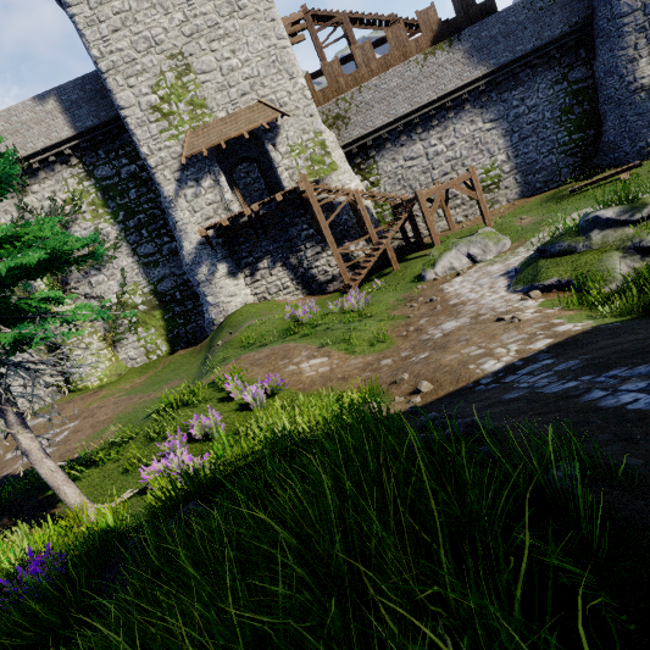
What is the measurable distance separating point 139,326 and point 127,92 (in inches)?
522

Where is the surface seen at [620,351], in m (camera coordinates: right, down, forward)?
(3.56, 0.33, 4.77)

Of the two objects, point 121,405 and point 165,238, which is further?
point 165,238

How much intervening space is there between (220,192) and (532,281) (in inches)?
681

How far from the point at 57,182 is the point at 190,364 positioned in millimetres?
13685

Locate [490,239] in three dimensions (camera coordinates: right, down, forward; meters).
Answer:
(6.93, -3.54, 16.61)

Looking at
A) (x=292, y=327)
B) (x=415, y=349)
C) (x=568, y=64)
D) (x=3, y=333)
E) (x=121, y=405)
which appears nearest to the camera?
(x=3, y=333)

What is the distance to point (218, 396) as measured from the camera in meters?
10.6

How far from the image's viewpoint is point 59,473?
6794mm

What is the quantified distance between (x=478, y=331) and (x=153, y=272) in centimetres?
2185

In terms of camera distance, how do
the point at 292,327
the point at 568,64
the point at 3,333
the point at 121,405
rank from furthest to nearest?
the point at 568,64 → the point at 121,405 → the point at 292,327 → the point at 3,333

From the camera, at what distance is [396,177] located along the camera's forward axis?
25.4 meters

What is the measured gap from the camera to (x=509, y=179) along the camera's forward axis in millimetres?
24995

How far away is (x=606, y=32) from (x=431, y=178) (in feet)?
35.1

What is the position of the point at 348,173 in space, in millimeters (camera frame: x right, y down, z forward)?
(1343, -8851, 23305)

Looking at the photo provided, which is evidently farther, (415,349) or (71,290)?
(71,290)

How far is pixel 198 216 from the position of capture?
2206 cm

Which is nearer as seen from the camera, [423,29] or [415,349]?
[415,349]

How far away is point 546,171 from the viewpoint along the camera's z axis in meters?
24.7

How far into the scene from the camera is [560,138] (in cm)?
2419

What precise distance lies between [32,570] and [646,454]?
6.27 m

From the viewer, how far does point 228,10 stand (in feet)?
68.0

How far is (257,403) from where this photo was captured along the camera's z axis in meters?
9.27
